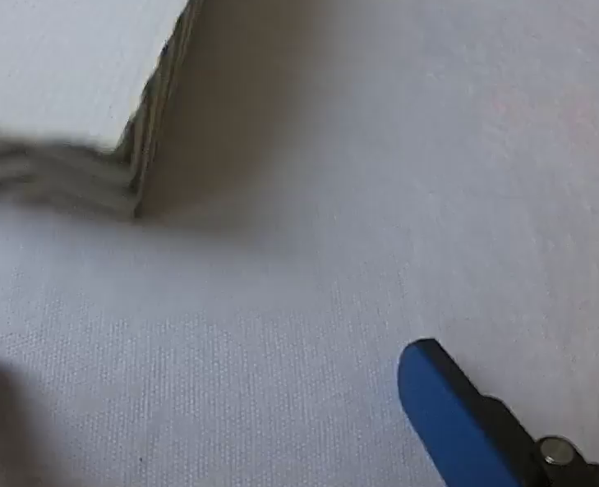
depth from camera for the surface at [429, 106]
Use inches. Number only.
6.6
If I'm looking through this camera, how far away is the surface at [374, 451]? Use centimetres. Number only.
11.0
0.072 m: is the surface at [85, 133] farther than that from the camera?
Yes
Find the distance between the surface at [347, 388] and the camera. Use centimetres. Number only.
11.6
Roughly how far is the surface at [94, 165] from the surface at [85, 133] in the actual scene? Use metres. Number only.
0.042
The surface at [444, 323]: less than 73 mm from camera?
No
